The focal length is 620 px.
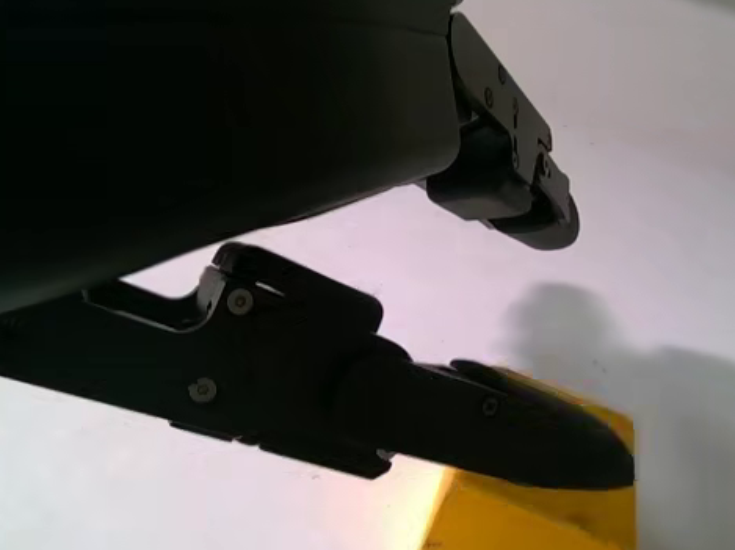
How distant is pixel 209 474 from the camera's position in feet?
0.682

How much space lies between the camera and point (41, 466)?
0.687ft

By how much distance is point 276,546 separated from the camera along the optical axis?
191 millimetres

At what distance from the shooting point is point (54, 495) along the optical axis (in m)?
0.202

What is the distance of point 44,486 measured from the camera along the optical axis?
0.669ft

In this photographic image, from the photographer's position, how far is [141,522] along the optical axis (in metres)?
0.196

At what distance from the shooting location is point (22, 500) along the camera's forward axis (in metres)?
0.201

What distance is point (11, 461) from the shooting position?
210mm

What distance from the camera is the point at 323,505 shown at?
0.656 feet
